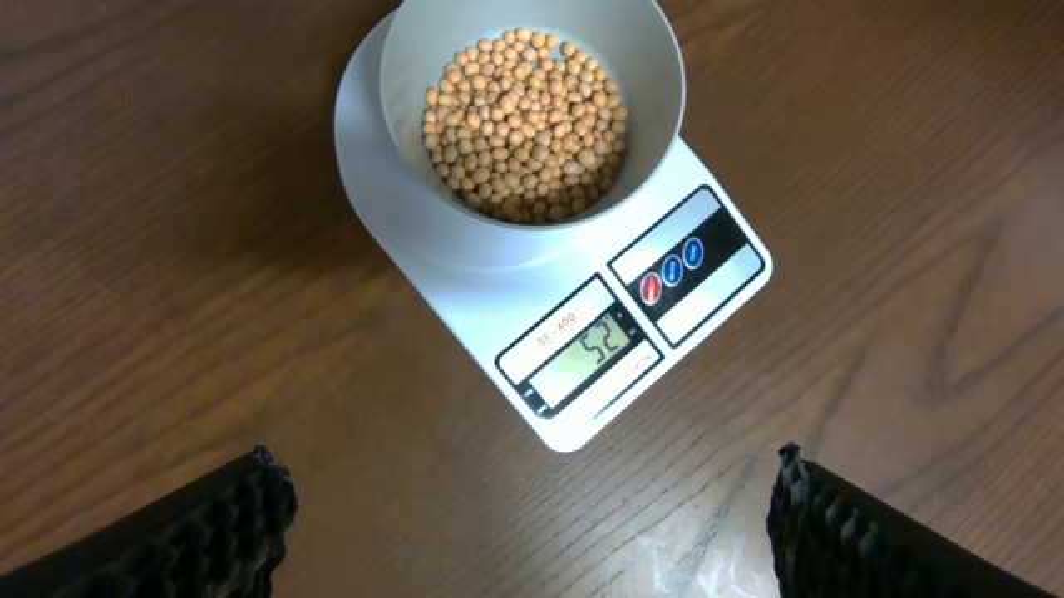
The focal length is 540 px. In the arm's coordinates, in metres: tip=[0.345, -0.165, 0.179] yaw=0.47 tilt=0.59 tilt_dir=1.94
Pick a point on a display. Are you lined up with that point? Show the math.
Display: at (604, 339)
Where the gripper would land: (509, 414)
Gap right in the picture ≈ 0.046 m
Gap up in the picture ≈ 0.038 m
Picture right, in the arm's axes = (cos(yaw), sin(yaw)) = (cos(0.47), sin(0.47)) = (0.892, 0.453)
Picture up, in the arm's axes = (-sin(yaw), cos(yaw)) = (-0.453, 0.892)
Move = gap right * picture right + gap up * picture up = 0.046 * (0.892, 0.453) + 0.038 * (-0.453, 0.892) = (0.024, 0.055) m
Goal = tip + move = (0.345, -0.165) + (0.024, 0.055) = (0.369, -0.110) m
Length of the move = sqrt(0.024^2 + 0.055^2) = 0.060 m
Lined up (within 0.02 m)? 0.060 >= 0.02, so no
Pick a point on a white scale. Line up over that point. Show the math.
White scale: at (577, 306)
Where the gripper would land: (509, 414)
Gap right in the picture ≈ 0.032 m
Gap up in the picture ≈ 0.054 m
Picture right, in the arm's axes = (cos(yaw), sin(yaw)) = (cos(0.47), sin(0.47)) = (0.892, 0.453)
Picture up, in the arm's axes = (-sin(yaw), cos(yaw)) = (-0.453, 0.892)
Move = gap right * picture right + gap up * picture up = 0.032 * (0.892, 0.453) + 0.054 * (-0.453, 0.892) = (0.004, 0.063) m
Goal = tip + move = (0.345, -0.165) + (0.004, 0.063) = (0.349, -0.102) m
Length of the move = sqrt(0.004^2 + 0.063^2) = 0.063 m
Lined up already (within 0.02 m)? 0.063 >= 0.02, so no
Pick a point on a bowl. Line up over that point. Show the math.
Bowl: at (619, 30)
Where the gripper would land: (509, 414)
Gap right in the picture ≈ 0.044 m
Gap up in the picture ≈ 0.170 m
Picture right, in the arm's axes = (cos(yaw), sin(yaw)) = (cos(0.47), sin(0.47)) = (0.892, 0.453)
Picture up, in the arm's axes = (-sin(yaw), cos(yaw)) = (-0.453, 0.892)
Move = gap right * picture right + gap up * picture up = 0.044 * (0.892, 0.453) + 0.170 * (-0.453, 0.892) = (-0.038, 0.172) m
Goal = tip + move = (0.345, -0.165) + (-0.038, 0.172) = (0.307, 0.007) m
Length of the move = sqrt((-0.038)^2 + 0.172^2) = 0.176 m
Lined up already (within 0.02 m)? 0.176 >= 0.02, so no
